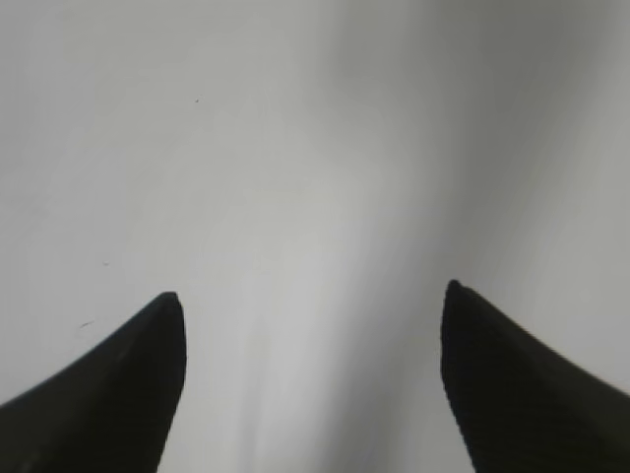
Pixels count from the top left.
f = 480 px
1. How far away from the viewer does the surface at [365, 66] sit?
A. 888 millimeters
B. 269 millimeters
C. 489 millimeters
B.
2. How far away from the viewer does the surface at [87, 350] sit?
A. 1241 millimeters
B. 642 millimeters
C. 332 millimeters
C.
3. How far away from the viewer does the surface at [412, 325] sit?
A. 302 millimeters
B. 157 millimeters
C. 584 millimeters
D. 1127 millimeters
A.
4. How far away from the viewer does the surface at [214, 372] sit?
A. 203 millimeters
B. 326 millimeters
B.
